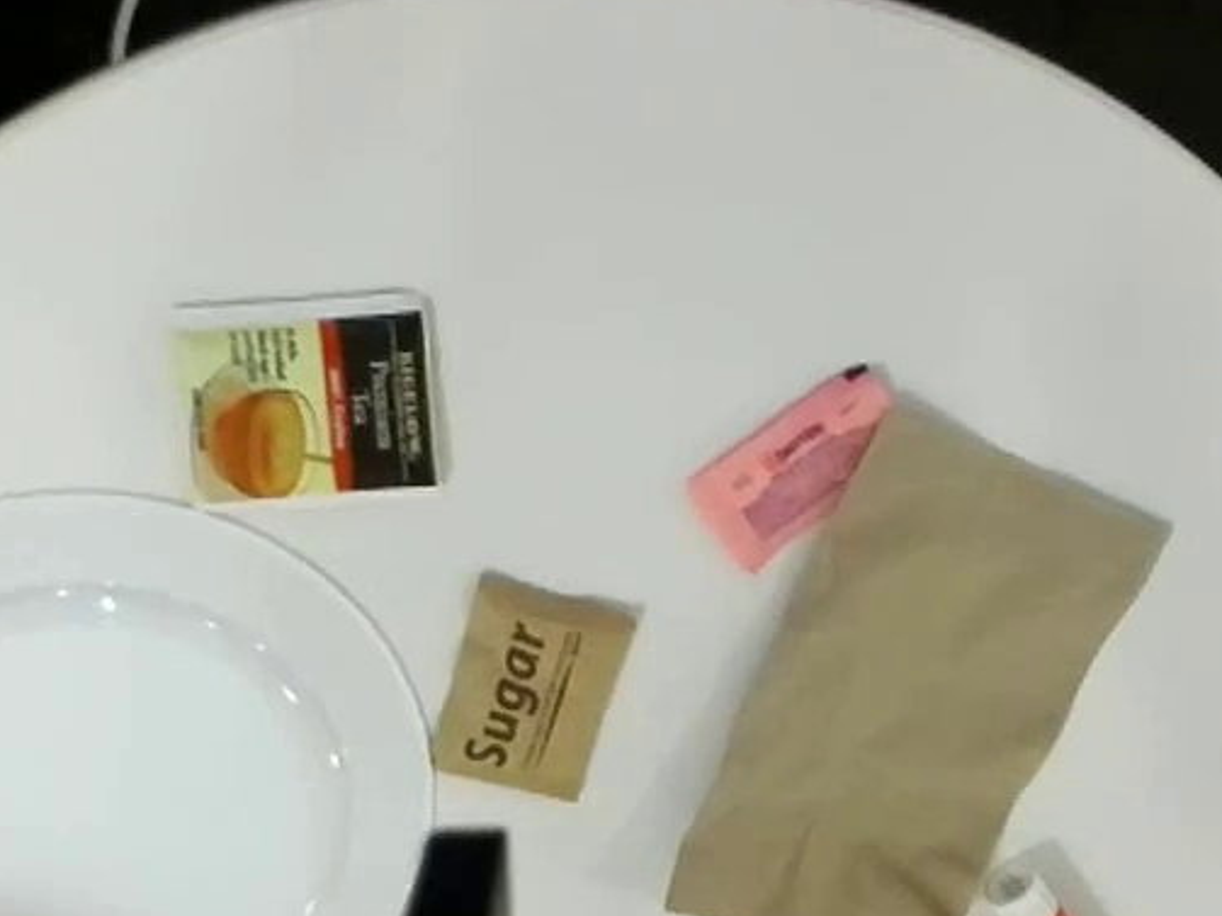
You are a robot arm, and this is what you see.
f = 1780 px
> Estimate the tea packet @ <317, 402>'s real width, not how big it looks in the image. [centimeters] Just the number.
6.1
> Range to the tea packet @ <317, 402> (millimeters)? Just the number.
468
